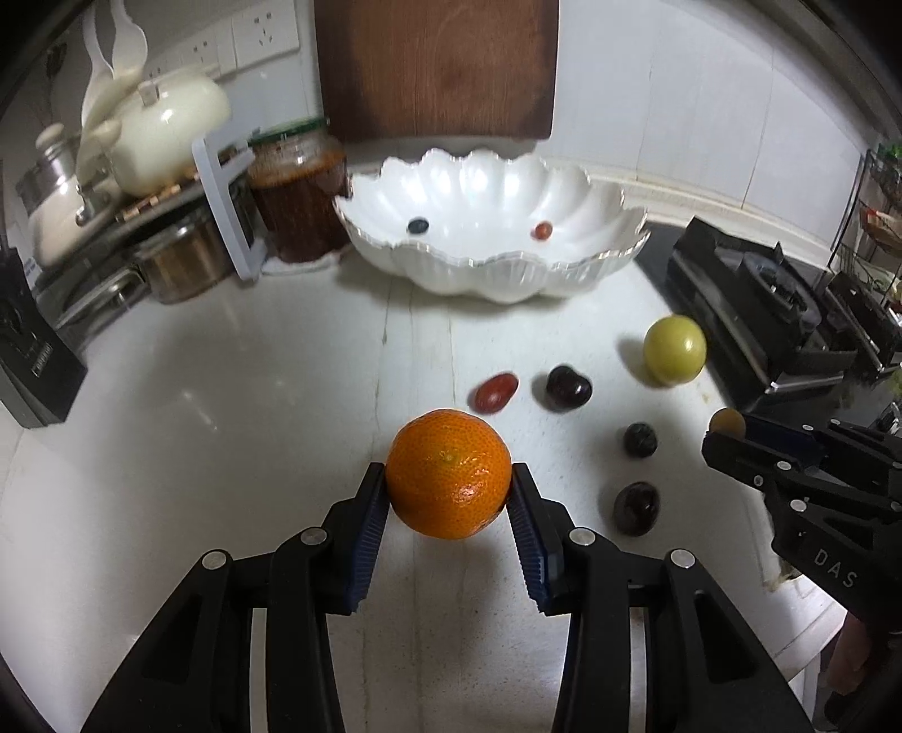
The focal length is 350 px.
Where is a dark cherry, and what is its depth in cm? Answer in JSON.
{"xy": [568, 388], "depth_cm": 19.3}
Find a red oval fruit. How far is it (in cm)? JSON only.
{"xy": [496, 392], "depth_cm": 20.1}
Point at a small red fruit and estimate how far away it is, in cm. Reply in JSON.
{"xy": [543, 230], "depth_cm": 31.5}
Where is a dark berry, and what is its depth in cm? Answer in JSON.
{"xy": [418, 226], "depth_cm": 32.9}
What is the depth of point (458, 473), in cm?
10.1
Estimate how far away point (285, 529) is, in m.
0.164
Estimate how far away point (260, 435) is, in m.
0.202
